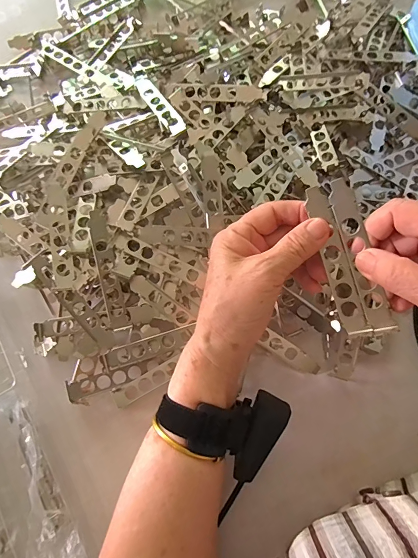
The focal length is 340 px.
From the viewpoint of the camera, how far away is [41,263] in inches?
13.36

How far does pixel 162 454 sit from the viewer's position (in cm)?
25.6

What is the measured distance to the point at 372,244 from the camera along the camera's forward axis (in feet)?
0.847

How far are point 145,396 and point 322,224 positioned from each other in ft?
0.752

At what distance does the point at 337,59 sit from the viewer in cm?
43.2

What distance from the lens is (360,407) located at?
0.344 meters

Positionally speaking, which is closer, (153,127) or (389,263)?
(389,263)

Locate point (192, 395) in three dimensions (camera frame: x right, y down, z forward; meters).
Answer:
(-0.013, 0.089, 0.262)

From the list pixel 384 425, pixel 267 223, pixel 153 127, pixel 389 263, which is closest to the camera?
pixel 389 263

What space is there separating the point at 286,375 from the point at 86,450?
21.4cm

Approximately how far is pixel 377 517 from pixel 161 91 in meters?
0.453

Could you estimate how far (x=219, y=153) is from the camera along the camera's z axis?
0.368 meters

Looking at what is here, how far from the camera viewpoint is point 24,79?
0.462 metres

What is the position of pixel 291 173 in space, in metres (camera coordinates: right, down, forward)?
(0.089, -0.114, 0.372)

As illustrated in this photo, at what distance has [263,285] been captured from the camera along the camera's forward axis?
0.249 m

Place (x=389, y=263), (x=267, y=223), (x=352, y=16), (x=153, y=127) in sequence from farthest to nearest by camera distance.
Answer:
(x=352, y=16)
(x=153, y=127)
(x=267, y=223)
(x=389, y=263)

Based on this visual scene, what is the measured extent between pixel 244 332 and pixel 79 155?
0.870ft

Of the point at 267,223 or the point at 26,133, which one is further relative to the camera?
the point at 26,133

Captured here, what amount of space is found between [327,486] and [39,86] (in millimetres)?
582

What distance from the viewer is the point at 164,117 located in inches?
15.07

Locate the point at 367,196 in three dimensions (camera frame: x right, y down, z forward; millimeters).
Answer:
(180, -93, 390)

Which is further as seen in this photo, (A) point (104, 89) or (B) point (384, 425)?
(A) point (104, 89)

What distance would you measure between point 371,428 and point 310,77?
1.298 ft
